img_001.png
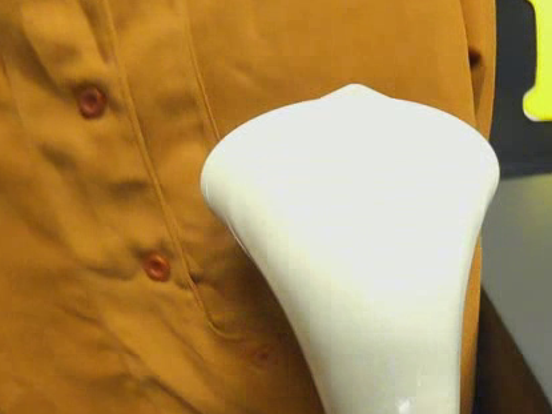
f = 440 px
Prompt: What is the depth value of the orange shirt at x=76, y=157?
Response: 19.6 centimeters

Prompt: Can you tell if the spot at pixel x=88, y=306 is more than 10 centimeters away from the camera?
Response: yes

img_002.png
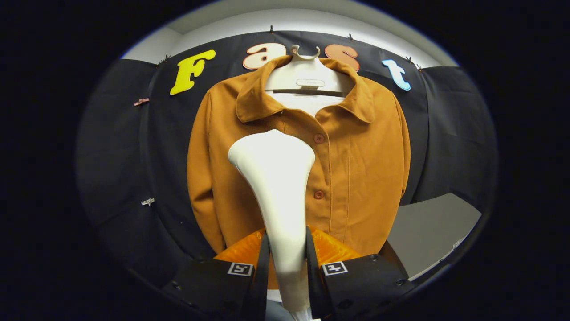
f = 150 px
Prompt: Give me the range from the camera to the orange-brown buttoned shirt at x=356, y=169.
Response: 21.7 centimeters

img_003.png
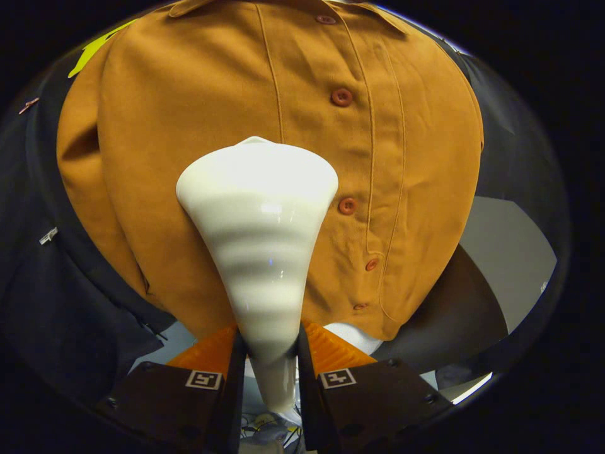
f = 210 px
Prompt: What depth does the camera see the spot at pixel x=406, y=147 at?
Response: 13.5 centimeters

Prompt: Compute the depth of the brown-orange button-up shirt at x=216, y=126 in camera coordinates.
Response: 10.0 centimeters

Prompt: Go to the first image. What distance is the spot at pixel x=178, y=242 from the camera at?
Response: 21.2 centimeters

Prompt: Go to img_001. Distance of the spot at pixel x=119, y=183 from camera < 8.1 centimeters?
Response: no

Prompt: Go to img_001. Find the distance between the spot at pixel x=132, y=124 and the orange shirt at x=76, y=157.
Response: 3.4 centimeters

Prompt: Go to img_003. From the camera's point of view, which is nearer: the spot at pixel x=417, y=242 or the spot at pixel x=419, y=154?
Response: the spot at pixel x=419, y=154

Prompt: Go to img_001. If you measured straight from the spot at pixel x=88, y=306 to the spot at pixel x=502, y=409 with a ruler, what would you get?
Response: 24.6 centimeters

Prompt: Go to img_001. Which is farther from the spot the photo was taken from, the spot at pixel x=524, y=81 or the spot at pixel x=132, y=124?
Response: the spot at pixel x=524, y=81

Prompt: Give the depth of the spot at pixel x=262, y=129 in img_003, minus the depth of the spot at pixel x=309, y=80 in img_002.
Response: -9.1 centimeters

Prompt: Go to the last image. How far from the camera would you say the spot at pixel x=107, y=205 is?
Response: 9.8 centimeters

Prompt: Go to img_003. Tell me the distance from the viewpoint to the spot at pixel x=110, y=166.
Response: 8.2 centimeters

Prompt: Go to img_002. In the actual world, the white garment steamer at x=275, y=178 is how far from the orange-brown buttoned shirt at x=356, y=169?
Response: 15.5 centimeters

